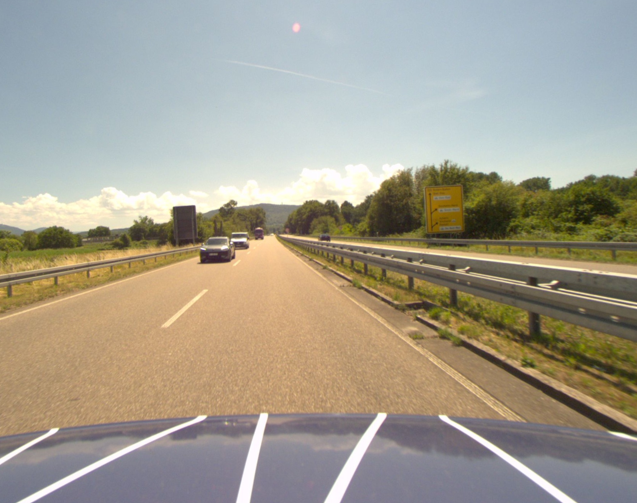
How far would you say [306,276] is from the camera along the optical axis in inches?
566

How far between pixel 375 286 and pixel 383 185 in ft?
151

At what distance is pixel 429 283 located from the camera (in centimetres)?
719

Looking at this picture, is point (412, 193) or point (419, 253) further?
point (412, 193)

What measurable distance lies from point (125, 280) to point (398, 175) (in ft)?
157

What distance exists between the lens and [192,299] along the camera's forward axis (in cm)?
910

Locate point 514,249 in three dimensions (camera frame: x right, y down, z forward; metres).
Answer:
(10.43, -0.12, 20.98)

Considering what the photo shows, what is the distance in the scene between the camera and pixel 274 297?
30.4 feet

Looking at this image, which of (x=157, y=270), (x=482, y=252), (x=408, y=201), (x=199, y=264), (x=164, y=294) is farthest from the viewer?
(x=408, y=201)

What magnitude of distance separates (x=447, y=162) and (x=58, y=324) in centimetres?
4002

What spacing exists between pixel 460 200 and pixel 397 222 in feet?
56.4

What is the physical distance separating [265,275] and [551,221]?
1171 inches

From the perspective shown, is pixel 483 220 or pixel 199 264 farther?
pixel 483 220

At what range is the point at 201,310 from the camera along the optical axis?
7.62 m

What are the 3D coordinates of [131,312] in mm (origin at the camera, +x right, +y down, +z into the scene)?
(-4291, 1401, 7432)

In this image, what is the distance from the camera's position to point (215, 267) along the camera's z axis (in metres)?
17.7

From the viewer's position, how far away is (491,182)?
1854 inches

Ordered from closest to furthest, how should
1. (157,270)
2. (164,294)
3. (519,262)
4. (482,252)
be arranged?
(164,294) < (157,270) < (519,262) < (482,252)

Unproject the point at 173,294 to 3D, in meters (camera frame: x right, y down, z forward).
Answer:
(-4.30, 1.28, 9.77)

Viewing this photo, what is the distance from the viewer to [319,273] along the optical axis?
15462 mm

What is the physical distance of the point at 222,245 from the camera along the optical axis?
866 inches

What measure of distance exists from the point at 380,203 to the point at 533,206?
2151 cm

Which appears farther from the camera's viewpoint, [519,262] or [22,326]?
[519,262]
